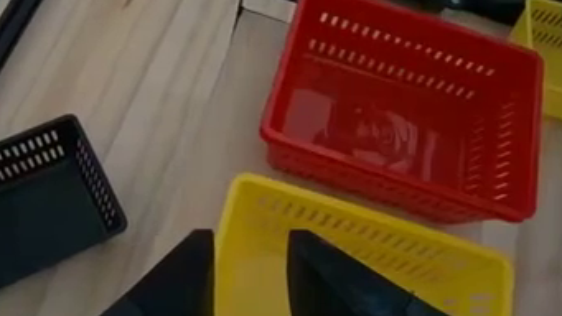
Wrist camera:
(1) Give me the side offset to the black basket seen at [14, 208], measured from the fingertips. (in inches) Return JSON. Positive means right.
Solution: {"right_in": -7.2}
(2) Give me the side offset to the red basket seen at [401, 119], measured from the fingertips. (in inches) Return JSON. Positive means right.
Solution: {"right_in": 4.7}
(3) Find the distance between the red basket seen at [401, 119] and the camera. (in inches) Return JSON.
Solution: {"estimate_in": 14.3}
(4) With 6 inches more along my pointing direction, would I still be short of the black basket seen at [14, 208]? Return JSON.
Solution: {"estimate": true}
